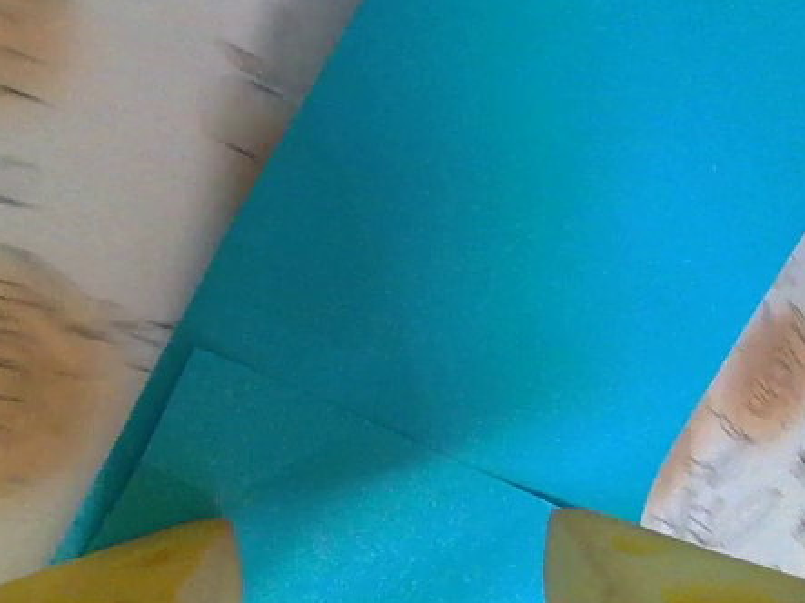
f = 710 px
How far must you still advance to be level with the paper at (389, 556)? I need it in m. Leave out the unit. 0.008
